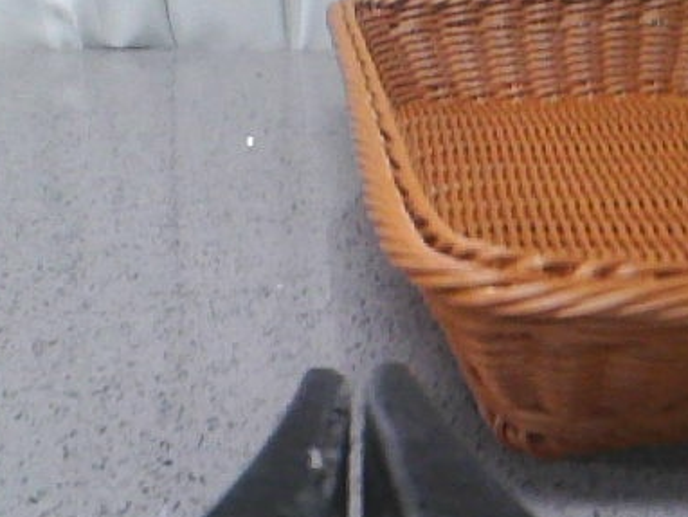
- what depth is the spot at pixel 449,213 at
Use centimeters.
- 36.3 centimeters
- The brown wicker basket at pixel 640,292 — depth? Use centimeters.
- 18.9 centimeters
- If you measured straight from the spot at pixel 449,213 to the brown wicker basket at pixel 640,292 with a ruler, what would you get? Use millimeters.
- 177 millimeters
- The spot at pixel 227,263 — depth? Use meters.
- 0.345 meters
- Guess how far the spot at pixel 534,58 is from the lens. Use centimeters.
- 48.8 centimeters
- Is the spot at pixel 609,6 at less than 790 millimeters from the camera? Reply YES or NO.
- YES
